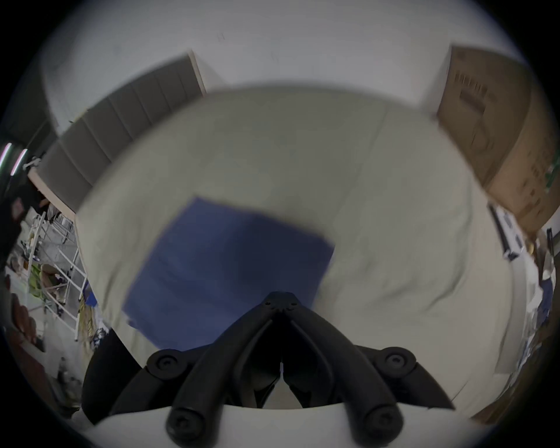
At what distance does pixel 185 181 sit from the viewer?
263mm

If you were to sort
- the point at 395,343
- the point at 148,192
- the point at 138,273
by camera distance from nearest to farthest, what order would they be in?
the point at 395,343
the point at 138,273
the point at 148,192

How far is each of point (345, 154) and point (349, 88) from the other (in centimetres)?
47.3

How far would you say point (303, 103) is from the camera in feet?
1.255

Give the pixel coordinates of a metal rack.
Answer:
(57, 266)

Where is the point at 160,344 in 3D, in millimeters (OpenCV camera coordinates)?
(-145, 146, 131)

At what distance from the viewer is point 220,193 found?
235mm

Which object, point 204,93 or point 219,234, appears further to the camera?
point 204,93

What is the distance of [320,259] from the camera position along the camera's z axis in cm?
17.2

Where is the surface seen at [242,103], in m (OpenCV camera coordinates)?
(-0.117, -0.379, 0.425)

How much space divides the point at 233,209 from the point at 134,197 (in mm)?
269

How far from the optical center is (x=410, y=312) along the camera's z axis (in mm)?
130

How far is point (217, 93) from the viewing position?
564 millimetres

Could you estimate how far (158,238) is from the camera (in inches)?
8.22

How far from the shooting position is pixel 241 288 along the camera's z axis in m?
0.163

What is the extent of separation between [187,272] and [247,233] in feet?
0.291

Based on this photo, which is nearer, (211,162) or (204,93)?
(211,162)

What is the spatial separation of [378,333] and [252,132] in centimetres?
39.7
